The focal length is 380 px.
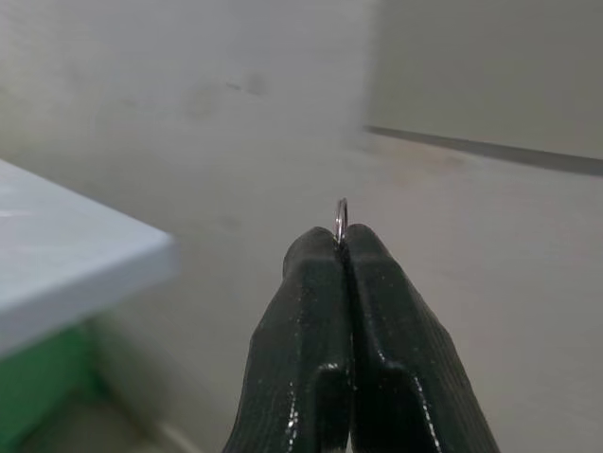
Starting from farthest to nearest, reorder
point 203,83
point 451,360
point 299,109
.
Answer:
point 203,83
point 299,109
point 451,360

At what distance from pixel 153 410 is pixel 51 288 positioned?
2.196ft

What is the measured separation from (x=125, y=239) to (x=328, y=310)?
1.314 ft

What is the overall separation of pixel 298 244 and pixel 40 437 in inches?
43.93

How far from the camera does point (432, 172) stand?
13.57 inches

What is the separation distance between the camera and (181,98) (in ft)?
1.678

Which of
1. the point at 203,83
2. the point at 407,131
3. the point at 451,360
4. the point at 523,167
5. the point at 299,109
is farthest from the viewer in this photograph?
the point at 203,83

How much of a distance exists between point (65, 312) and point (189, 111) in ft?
0.957

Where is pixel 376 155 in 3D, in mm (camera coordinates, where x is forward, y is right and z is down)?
(372, 73, -69)

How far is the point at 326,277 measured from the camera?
0.229 feet

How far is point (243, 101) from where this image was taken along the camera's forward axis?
0.451 meters

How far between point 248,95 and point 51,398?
900 millimetres

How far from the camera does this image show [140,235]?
0.421 metres

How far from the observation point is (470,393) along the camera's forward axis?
60 mm

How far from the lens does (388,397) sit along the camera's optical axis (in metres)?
0.058

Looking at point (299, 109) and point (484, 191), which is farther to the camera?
point (299, 109)

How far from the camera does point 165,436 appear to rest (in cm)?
88.7

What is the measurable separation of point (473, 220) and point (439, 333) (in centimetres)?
30.2

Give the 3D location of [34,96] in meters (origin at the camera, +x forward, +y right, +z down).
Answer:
(0.867, -0.608, -0.297)

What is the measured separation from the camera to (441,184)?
34.3 centimetres

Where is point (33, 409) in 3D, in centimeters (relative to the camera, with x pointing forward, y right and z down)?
(87.8, -61.1, 41.8)

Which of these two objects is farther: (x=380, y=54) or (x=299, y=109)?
(x=299, y=109)
